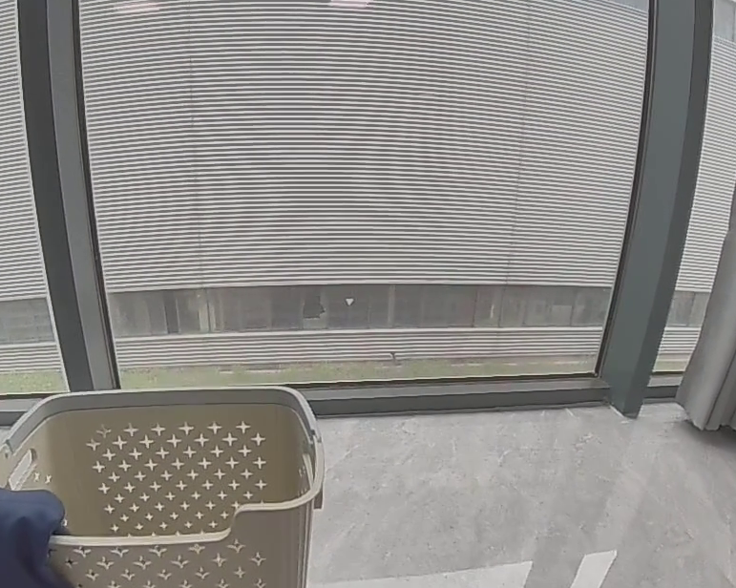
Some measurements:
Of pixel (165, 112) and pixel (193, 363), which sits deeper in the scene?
pixel (193, 363)

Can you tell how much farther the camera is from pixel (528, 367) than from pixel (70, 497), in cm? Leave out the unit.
87.2

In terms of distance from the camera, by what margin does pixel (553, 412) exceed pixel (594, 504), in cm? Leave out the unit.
39.2

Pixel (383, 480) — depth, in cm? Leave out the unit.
101.1

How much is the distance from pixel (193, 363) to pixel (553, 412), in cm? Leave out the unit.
101.0

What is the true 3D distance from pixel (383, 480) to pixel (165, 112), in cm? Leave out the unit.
95.8

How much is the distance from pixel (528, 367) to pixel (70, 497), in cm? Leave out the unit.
126.2

